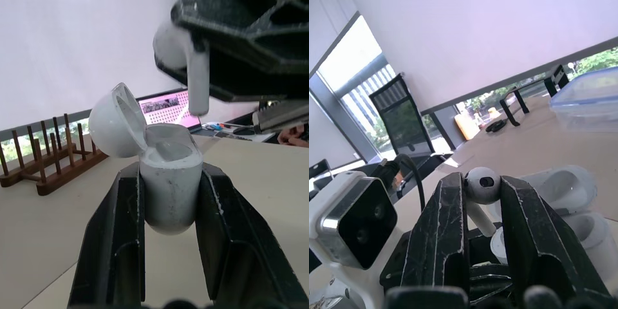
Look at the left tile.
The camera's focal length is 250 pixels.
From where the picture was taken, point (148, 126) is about 0.098 m away.
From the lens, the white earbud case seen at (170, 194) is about 0.076 m away.
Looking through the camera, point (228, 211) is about 0.066 m away.
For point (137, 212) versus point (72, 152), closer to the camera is point (137, 212).
